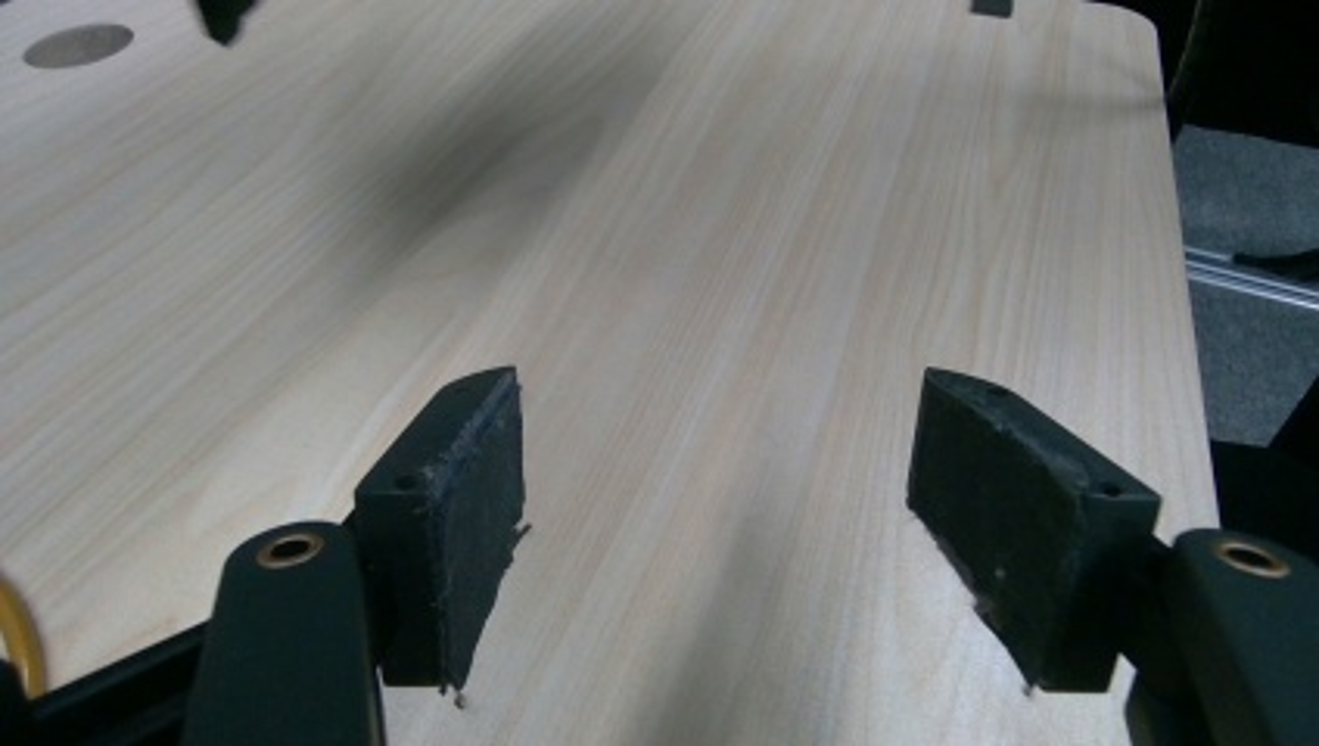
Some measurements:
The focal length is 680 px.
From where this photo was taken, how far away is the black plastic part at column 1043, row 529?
About 91mm

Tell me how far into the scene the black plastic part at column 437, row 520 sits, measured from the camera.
About 87mm

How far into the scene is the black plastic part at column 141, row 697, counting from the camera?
About 77mm

